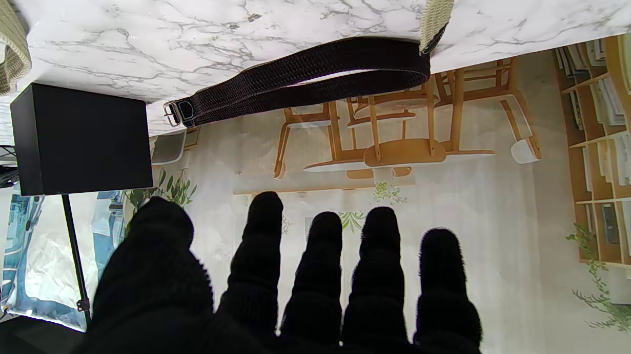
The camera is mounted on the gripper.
Prompt: How far is the box at pixel [80, 139] from me, looking through this camera? Roughly is fine.
Response: 387mm

Prompt: Report the depth value at pixel [319, 46]. Roughly is fine.
Response: 317mm

Prompt: Give me the range from the camera to pixel [458, 57]. Roughly is fine.
Response: 380mm

Prompt: Pick the nearer of pixel [255, 21] and pixel [573, 41].
Response: pixel [255, 21]

Prompt: closer to camera: pixel [364, 187] or pixel [96, 196]?
Response: pixel [364, 187]

Prompt: Quick one: depth of pixel [209, 195]? Roughly is fine.
Response: 843mm

